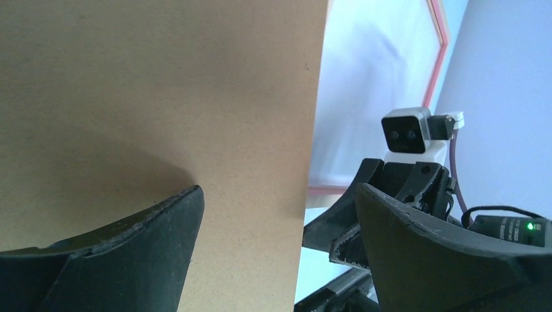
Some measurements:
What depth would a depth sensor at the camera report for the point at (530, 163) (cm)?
61.5
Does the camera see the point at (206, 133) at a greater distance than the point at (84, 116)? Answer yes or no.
Yes
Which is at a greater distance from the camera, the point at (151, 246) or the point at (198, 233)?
point at (198, 233)
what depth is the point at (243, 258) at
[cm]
18.3
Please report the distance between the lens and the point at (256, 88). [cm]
16.6
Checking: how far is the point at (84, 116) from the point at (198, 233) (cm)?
8.3
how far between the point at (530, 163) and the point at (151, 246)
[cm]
79.8
